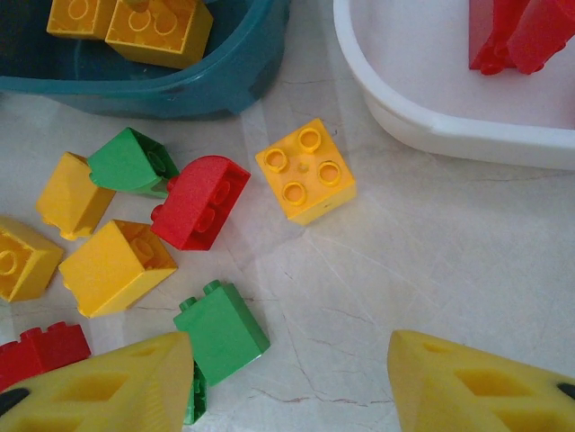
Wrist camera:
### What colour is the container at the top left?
Dark teal blue

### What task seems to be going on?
The gripper seems to be sorting toy bricks into containers.

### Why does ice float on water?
Ice floats because it is less dense than liquid water.

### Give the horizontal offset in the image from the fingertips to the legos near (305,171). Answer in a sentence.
The side offset from the fingertips to the legos near (305,171) works out to 0.3 inches to the right.

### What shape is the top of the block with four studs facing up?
Its top is roughly square.

